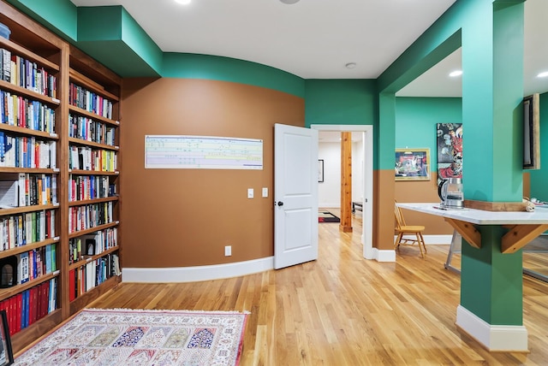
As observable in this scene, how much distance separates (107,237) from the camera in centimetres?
282

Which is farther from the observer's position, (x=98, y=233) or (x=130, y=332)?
(x=98, y=233)

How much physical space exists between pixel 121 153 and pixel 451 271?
4.53 meters

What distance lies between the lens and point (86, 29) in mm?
2250

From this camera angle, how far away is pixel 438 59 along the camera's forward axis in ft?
8.84

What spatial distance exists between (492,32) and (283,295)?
9.34ft

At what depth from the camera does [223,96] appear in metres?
3.20

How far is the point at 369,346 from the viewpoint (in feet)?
6.09

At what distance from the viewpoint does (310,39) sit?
278cm

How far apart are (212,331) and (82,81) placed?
8.66 feet

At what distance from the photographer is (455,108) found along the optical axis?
477 cm

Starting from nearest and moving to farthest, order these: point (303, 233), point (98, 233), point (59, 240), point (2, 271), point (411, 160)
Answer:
1. point (2, 271)
2. point (59, 240)
3. point (98, 233)
4. point (303, 233)
5. point (411, 160)

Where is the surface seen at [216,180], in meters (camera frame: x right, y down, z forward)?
(-0.72, -0.03, 3.14)

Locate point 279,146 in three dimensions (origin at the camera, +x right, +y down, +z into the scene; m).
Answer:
(0.08, -0.50, 3.43)

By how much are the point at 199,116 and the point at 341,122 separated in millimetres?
2136

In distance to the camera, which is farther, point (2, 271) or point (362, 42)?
point (362, 42)

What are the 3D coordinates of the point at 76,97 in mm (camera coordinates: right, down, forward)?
(-1899, -820, 2416)

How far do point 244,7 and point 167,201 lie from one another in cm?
221

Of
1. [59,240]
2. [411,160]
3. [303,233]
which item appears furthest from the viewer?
[411,160]

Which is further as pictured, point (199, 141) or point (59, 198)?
point (199, 141)

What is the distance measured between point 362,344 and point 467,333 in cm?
88

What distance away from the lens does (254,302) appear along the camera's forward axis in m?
2.54

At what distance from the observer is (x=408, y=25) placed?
99.6 inches
